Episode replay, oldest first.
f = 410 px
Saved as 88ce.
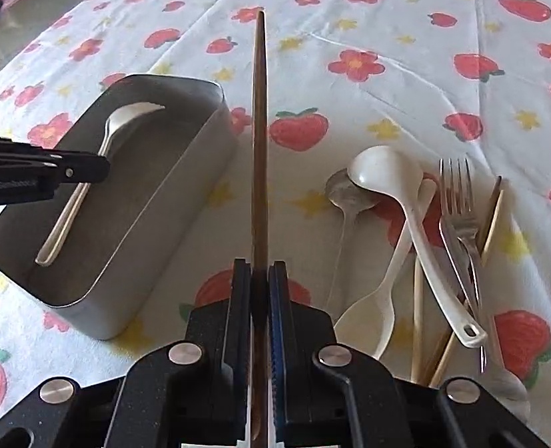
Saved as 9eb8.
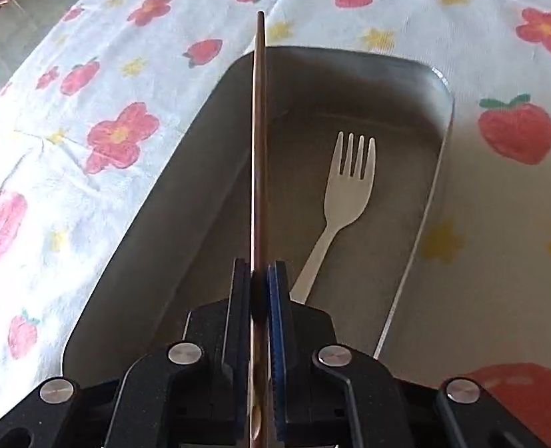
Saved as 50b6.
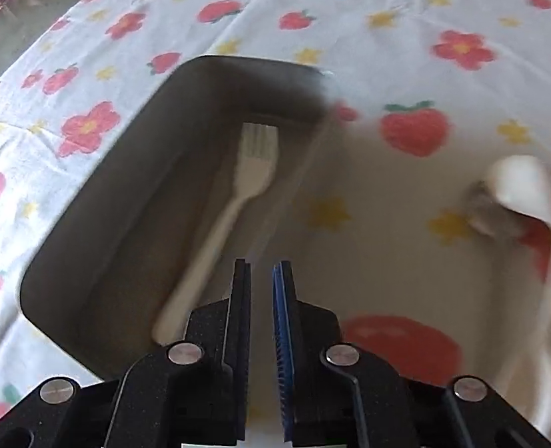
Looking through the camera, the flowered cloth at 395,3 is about 354 millimetres away.
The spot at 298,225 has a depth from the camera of 224 millimetres.
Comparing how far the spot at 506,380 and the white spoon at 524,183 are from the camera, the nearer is the spot at 506,380.
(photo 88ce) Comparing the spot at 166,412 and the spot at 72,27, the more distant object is the spot at 72,27.
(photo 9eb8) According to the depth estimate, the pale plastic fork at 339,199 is 215 millimetres from the camera.
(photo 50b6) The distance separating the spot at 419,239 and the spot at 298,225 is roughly 71 millimetres.
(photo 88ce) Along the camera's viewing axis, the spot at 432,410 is 73 millimetres out.
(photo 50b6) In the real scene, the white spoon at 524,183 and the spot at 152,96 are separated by 240 millimetres, point to point.
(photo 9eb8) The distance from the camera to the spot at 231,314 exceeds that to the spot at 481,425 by 37 millimetres.
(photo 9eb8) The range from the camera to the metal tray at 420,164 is 215 millimetres.
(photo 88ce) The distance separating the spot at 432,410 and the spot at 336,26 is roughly 448 millimetres.
